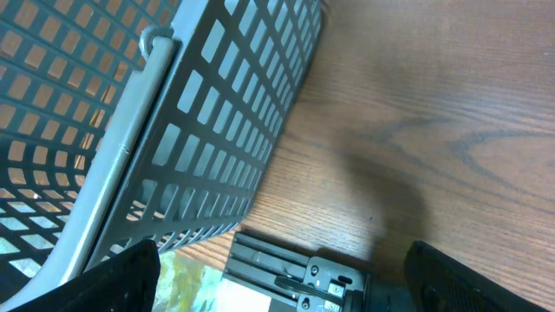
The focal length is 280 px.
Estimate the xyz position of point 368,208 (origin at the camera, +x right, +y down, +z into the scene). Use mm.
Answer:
(111, 64, 349)

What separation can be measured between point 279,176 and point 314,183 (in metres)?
0.050

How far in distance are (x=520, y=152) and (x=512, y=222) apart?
8.0 cm

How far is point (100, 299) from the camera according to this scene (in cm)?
7.0

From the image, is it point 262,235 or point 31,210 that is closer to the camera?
point 31,210

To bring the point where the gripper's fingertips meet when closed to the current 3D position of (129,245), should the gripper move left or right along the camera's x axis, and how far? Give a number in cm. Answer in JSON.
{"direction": "left", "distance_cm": 7.5}

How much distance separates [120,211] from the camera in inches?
4.88

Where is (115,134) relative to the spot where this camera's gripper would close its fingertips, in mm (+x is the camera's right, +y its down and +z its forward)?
(-66, -43, 20)

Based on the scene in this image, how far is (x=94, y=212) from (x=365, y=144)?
32.0cm

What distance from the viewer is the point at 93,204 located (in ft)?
0.360

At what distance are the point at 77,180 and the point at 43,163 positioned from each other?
4.1 cm

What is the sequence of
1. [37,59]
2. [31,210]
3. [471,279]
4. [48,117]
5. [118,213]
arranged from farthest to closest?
[48,117] > [37,59] > [31,210] > [118,213] > [471,279]

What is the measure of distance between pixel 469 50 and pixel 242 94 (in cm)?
31.6

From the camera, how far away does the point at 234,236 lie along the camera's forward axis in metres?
0.374

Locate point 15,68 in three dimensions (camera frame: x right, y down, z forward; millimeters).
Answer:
(-262, -87, 276)

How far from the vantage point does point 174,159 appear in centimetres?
16.2

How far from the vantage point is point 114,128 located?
0.116 m

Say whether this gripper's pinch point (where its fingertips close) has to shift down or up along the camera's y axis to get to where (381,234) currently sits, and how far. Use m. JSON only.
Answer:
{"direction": "down", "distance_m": 0.060}

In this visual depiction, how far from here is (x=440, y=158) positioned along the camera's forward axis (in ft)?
1.110

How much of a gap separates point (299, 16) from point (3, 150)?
340mm

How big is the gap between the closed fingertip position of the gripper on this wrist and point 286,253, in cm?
26.7

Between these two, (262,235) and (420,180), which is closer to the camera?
(420,180)

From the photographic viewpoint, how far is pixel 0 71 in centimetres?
26.9

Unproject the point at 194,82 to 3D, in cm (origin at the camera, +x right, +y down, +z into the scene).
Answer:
(-4.6, -4.0, 15.4)

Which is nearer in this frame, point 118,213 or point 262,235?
point 118,213

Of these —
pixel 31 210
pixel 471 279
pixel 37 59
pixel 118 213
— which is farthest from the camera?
pixel 37 59

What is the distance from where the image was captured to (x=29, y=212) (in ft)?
0.815
